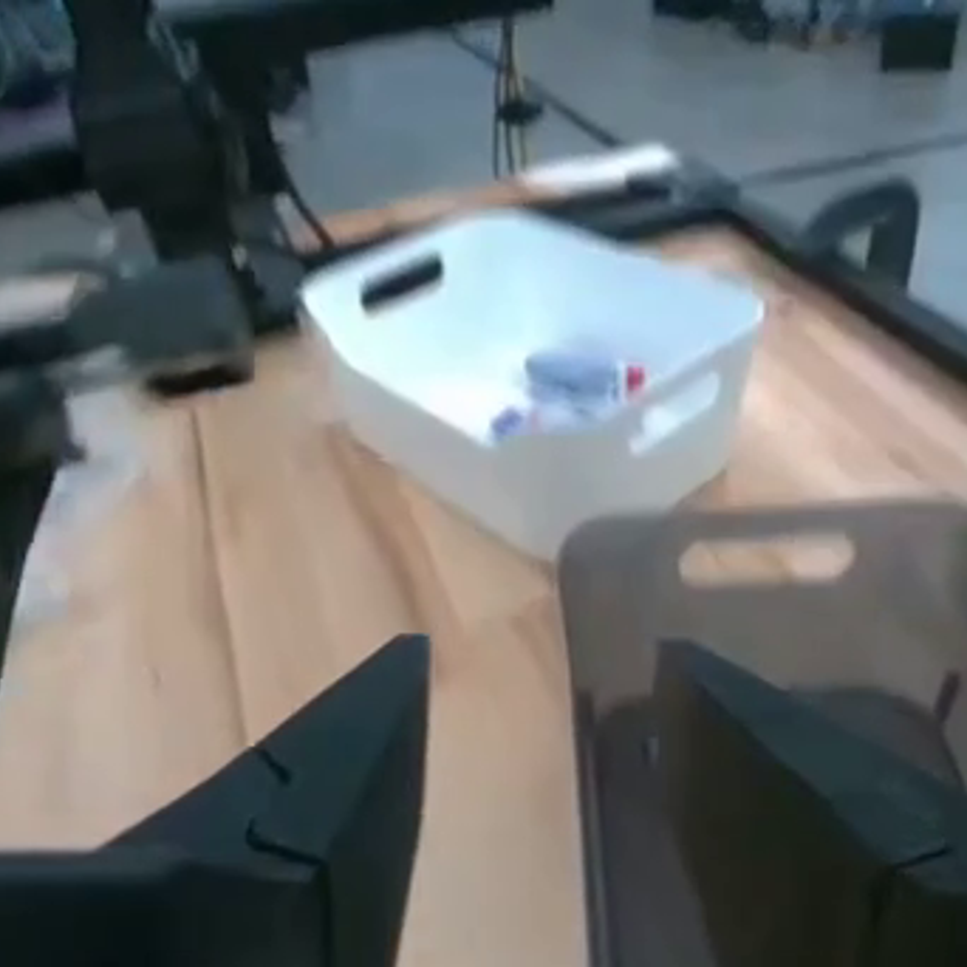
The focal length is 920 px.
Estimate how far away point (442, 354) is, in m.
0.504
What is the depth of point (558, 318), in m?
0.473
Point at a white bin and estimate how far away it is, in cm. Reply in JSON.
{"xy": [496, 286], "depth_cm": 48.5}
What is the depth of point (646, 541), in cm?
29.8
